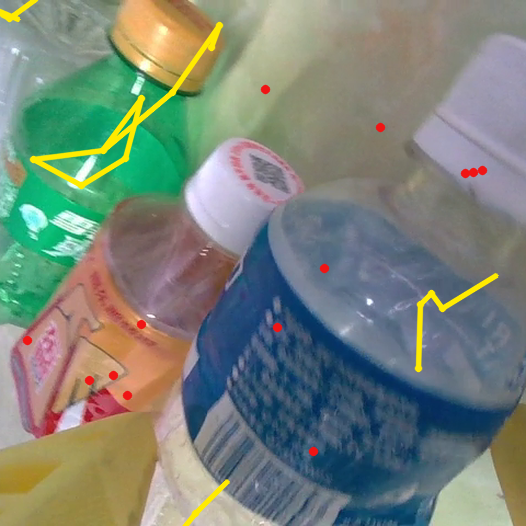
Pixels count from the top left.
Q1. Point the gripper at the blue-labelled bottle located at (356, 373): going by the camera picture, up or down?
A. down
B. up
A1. B.

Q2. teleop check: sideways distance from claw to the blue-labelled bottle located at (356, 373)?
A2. right 0.2 in

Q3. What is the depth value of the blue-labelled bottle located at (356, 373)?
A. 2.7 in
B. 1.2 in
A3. A.

